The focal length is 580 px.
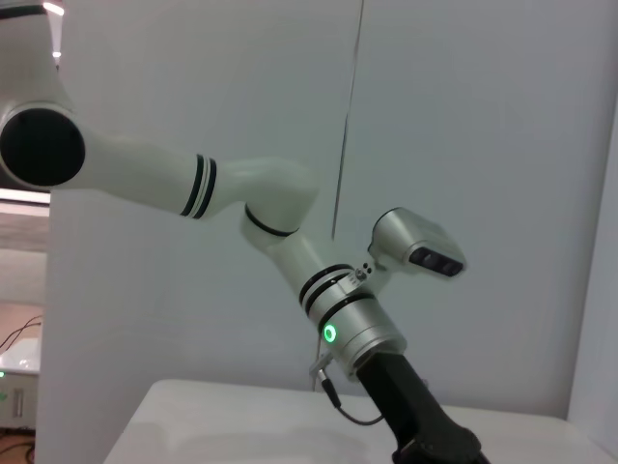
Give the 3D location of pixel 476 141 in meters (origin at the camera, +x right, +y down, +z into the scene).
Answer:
(0.218, -0.125, 0.795)

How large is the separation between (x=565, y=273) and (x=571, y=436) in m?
0.23

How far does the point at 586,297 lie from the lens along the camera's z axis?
844 mm

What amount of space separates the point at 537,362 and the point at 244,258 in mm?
458

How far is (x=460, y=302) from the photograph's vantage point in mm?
839

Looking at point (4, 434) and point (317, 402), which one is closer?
point (317, 402)

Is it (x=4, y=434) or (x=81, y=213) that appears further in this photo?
(x=4, y=434)

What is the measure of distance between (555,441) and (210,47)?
2.287 ft

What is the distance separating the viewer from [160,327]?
0.80 m

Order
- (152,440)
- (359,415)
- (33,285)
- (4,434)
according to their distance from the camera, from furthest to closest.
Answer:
(33,285), (4,434), (359,415), (152,440)

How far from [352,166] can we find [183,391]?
1.220 ft

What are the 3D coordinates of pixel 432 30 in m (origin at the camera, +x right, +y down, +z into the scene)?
(0.151, -0.262, 0.761)

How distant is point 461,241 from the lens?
82.0 cm

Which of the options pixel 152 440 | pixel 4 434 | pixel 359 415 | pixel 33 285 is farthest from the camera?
pixel 33 285

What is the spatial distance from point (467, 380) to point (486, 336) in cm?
7.1

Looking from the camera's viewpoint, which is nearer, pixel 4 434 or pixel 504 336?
pixel 504 336

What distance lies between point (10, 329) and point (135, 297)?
256.8 centimetres

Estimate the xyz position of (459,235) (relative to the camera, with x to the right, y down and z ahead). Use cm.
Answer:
(20.1, 0.2, 81.8)

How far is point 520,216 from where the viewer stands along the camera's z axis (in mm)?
823

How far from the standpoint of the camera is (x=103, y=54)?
28.52 inches

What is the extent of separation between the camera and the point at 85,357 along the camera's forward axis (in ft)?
2.61

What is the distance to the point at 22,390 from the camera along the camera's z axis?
2303mm

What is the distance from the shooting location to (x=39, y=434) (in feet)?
2.65
